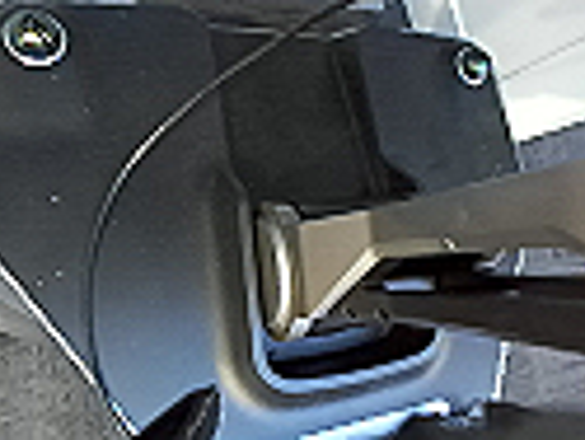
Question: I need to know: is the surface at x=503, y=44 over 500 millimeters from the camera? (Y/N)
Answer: Y

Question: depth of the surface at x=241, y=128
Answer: 480 millimeters

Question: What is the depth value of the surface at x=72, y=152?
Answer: 373 millimeters

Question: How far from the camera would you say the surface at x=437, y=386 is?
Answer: 458 millimeters

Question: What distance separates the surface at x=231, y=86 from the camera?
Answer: 497 millimeters

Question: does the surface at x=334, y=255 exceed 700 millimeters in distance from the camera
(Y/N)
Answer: N

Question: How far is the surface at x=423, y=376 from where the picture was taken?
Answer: 452 millimeters

